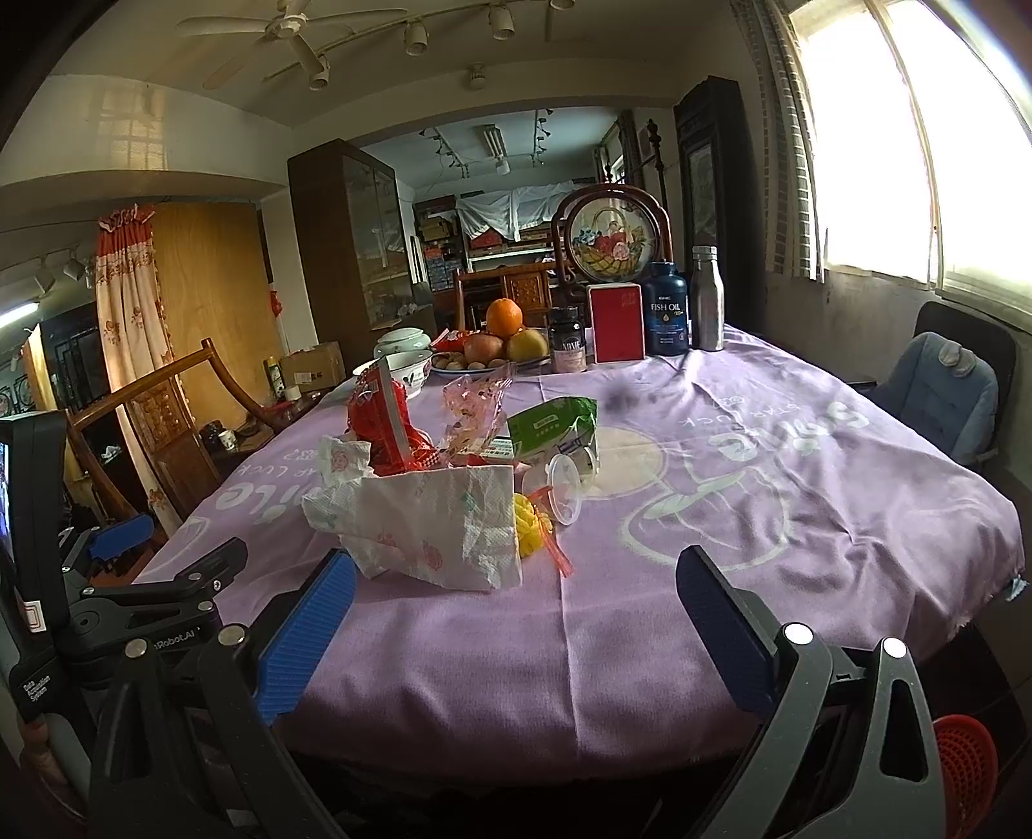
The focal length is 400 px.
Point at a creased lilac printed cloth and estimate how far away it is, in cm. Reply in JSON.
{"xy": [818, 502], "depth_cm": 27.4}
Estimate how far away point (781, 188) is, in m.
1.025
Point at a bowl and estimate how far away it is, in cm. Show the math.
Location: (410, 339)
Opposite edges: (375, 345), (429, 336)
Apparent size = sqrt((429 - 375)^2 + (345 - 336)^2) = 55 px
Actual size ≈ 12.7 cm
Depth = focal length * actual size / apparent size = 400 * 12.7 / 55 = 92.4 cm
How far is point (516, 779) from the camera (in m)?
0.149
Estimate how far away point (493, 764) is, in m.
0.153
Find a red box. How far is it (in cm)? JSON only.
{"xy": [614, 304], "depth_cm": 67.9}
